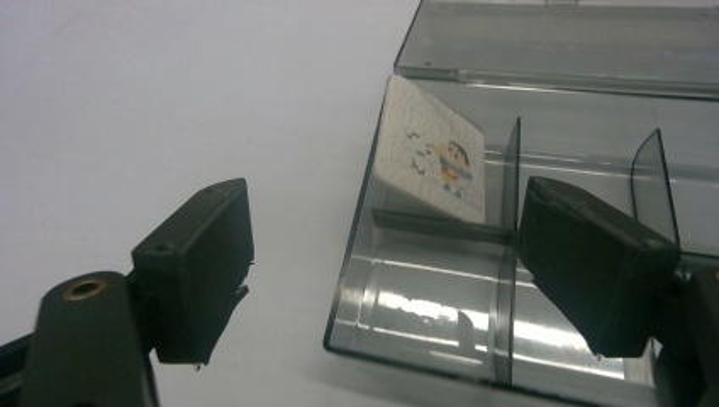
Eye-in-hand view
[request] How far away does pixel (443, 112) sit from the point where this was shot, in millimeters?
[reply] 172 mm
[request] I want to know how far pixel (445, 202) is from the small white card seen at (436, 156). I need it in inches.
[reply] 0.8 in
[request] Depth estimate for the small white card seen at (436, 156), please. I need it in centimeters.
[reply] 15.7 cm
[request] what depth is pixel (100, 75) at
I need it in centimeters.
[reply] 26.5 cm
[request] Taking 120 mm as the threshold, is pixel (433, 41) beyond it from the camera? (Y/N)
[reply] Y
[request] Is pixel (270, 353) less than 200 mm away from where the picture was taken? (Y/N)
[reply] Y
